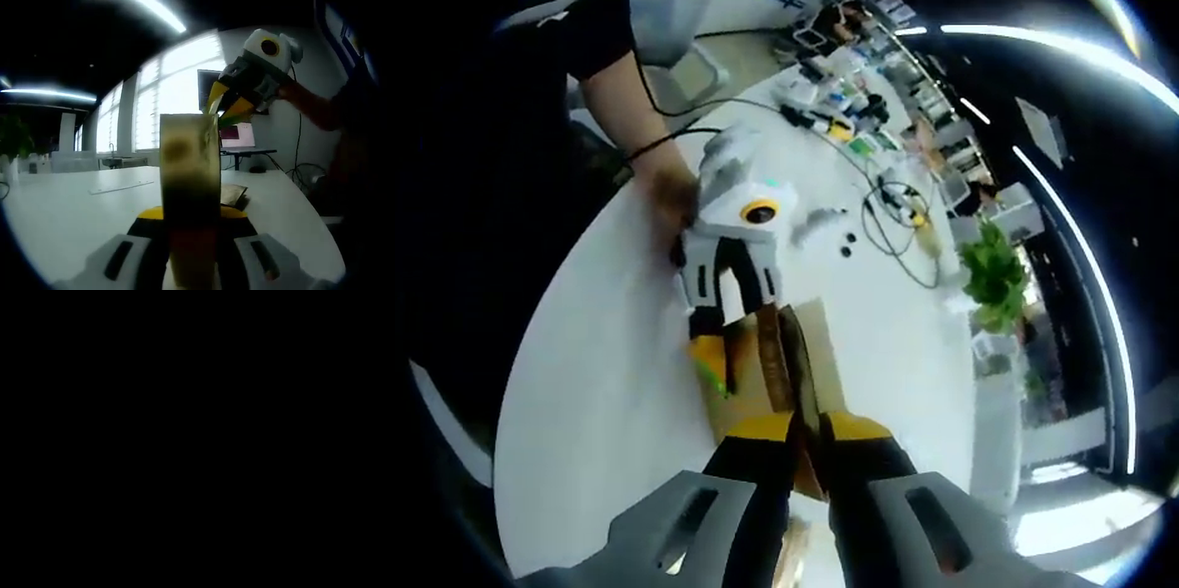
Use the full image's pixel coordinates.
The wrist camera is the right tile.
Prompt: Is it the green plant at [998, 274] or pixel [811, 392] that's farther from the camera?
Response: green plant at [998, 274]

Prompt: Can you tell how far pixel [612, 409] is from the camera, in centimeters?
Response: 19

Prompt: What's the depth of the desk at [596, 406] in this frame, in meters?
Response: 0.18

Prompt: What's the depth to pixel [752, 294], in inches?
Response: 9

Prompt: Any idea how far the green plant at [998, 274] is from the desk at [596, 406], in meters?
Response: 0.89

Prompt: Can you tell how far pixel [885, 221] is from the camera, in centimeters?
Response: 64

